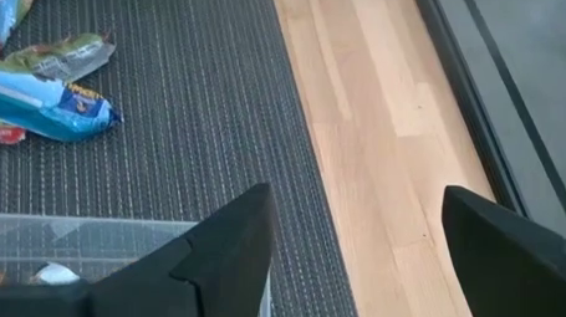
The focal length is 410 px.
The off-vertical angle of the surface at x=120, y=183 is 89 degrees.
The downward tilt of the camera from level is 63 degrees.
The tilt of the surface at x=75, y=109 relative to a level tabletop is 19 degrees.
